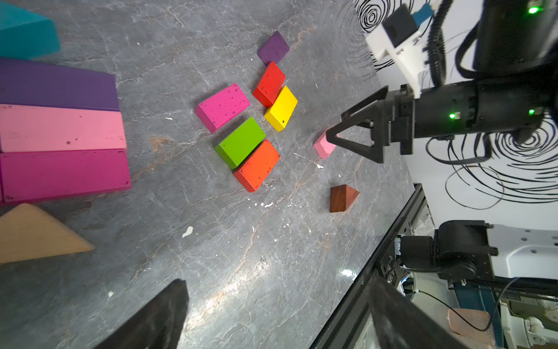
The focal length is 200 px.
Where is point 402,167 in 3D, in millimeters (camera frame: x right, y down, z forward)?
(366, -23, 567)

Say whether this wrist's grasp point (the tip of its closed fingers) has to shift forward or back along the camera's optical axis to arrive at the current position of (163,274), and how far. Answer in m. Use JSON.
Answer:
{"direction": "forward", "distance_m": 0.069}

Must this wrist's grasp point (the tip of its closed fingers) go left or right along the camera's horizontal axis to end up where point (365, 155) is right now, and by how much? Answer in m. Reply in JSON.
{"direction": "right", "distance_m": 0.112}

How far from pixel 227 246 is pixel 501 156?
70.3cm

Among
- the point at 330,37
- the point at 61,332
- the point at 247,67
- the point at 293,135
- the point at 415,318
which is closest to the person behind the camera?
the point at 415,318

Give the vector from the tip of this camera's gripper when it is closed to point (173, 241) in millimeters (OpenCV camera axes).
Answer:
(-92, 4, 79)

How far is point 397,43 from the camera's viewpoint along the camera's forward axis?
0.711 ft

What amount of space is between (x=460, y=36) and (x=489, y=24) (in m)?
0.466

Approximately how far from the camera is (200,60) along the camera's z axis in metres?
0.226

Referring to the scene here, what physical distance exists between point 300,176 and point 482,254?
305 millimetres

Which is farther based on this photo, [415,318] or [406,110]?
[406,110]

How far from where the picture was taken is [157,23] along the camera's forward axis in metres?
0.203

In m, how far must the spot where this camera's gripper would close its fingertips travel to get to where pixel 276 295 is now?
0.154

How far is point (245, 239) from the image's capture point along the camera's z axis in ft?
0.712

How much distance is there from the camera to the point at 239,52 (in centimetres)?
26.5

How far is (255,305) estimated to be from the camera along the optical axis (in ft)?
0.689

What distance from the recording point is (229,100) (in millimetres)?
221

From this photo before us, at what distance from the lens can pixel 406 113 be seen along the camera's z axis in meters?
0.218

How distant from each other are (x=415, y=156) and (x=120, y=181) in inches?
28.65

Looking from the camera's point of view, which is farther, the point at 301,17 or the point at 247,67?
the point at 301,17

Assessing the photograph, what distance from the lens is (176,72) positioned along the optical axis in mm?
205

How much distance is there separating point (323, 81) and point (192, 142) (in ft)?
0.964

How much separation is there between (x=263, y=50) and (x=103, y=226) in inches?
10.73

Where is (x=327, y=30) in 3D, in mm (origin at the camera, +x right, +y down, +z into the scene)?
(114, -309, 440)

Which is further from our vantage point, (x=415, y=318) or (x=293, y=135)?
(x=293, y=135)

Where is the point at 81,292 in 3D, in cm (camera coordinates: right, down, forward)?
(-13.4, 7.5, 13.4)

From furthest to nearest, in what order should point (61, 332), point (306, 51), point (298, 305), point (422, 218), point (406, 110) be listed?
point (422, 218)
point (306, 51)
point (298, 305)
point (406, 110)
point (61, 332)
